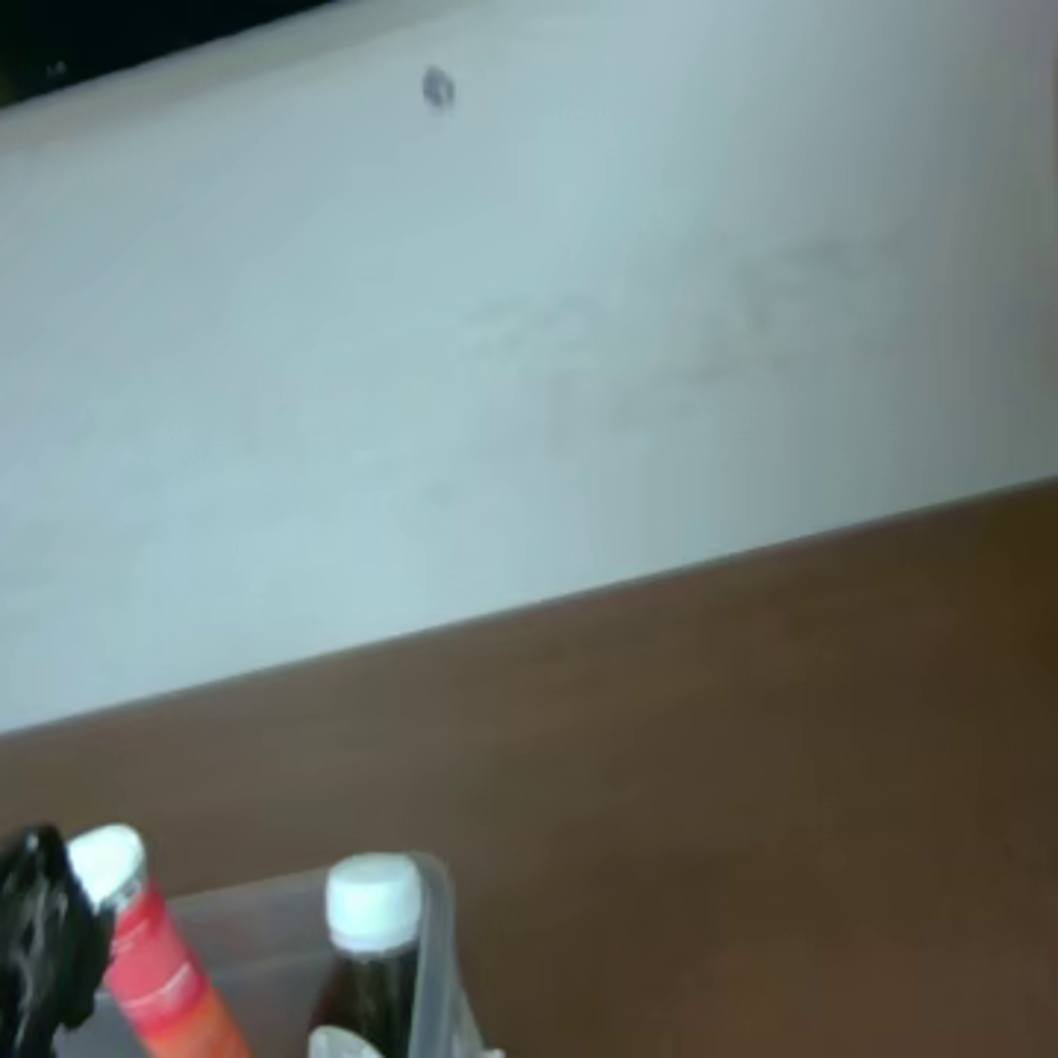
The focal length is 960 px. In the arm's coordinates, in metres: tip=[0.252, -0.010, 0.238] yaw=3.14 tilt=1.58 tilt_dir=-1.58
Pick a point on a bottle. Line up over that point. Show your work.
Bottle: at (374, 886)
Going straight down, the gripper lands: below the picture
Error right in the picture ≈ -0.088 m
Error up in the picture ≈ 0.157 m
Picture right, in the arm's axes = (cos(yaw), sin(yaw)) = (cos(3.14), sin(3.14)) = (-1.000, 0.002)
Picture up, in the arm's axes = (-sin(yaw), cos(yaw)) = (-0.002, -1.000)
Move = error right × picture right + error up × picture up = -0.088 × (-1.000, 0.002) + 0.157 × (-0.002, -1.000) = (0.088, -0.157) m
Goal = tip + move = (0.252, -0.010) + (0.088, -0.157) = (0.340, -0.167) m
Distance to move = √(0.088² + (-0.157)²) = 0.180 m
Lined up already (within 0.02 m)? 0.180 ≥ 0.02, so no
